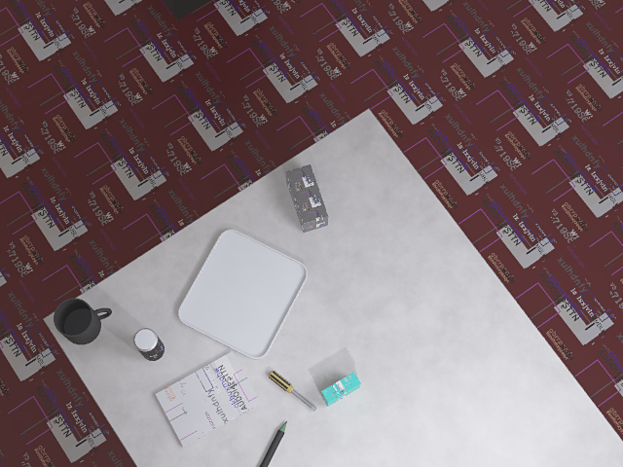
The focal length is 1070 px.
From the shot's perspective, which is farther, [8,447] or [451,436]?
[8,447]

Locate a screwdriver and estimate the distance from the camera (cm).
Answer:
(288, 387), 243.4 cm

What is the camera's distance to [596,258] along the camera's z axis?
3.314 meters

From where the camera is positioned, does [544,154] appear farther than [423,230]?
Yes

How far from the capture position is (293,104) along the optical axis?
3452 millimetres

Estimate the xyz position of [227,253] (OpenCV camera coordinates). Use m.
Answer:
(-0.200, 0.047, 2.539)

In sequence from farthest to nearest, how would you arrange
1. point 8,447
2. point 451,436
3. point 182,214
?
point 182,214
point 8,447
point 451,436

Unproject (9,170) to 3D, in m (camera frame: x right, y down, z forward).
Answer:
(-0.957, -0.199, 3.383)

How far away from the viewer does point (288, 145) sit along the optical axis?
3413 mm

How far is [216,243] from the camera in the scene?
2535 millimetres

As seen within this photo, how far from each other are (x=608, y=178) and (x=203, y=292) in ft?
4.970

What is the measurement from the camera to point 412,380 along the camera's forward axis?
96.84 inches

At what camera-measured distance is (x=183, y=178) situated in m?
3.379

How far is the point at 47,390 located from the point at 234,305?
0.963m

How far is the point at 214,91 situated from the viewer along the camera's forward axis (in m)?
3.463

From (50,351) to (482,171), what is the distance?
4.761 ft

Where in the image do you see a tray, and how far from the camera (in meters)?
(243,294), 2.512 meters

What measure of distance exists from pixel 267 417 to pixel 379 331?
327 mm

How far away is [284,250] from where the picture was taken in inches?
100.21
